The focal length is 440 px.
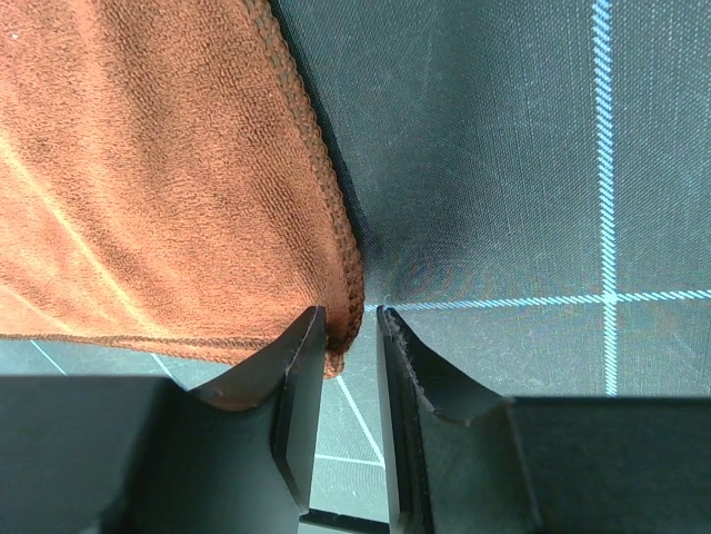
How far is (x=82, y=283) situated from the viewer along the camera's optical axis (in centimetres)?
19.4

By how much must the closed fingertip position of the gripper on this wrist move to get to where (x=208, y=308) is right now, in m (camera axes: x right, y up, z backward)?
(-0.058, 0.001, -0.028)

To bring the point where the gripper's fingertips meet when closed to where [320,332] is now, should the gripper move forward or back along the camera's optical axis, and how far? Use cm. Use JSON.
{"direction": "back", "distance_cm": 2.3}

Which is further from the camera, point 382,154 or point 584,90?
point 382,154

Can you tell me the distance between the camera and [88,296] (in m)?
0.200

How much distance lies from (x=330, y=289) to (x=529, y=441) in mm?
118

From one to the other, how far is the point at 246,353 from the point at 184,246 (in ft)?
0.197

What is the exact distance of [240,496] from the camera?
0.058 meters

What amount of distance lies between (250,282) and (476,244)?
8.0 cm

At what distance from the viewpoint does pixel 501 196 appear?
116mm

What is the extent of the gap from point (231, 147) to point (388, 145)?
45 mm

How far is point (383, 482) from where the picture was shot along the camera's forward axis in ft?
0.788

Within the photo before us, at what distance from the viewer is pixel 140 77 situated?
11.6 cm

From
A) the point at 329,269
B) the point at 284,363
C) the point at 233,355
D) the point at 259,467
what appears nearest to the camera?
the point at 259,467

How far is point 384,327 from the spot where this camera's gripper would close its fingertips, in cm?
2.6

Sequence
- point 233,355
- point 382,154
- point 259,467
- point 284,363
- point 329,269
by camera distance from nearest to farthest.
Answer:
point 259,467, point 284,363, point 382,154, point 329,269, point 233,355

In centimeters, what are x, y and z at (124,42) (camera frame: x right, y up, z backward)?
(-6.0, 5.8, -11.1)

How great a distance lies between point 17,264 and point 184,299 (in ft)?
0.304

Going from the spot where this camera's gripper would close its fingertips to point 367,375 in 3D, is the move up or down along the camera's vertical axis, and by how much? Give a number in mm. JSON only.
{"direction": "down", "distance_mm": 28}

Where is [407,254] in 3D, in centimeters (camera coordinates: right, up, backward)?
(1.6, 0.4, -13.8)

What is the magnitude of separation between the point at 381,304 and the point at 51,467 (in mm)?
128

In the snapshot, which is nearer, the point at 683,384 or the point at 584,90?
the point at 584,90

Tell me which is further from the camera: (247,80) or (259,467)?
(247,80)

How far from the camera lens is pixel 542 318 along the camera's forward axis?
0.136 meters

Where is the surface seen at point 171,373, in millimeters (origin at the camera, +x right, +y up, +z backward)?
(-103, -59, -239)

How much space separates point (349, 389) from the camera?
0.194 metres

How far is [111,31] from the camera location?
110mm
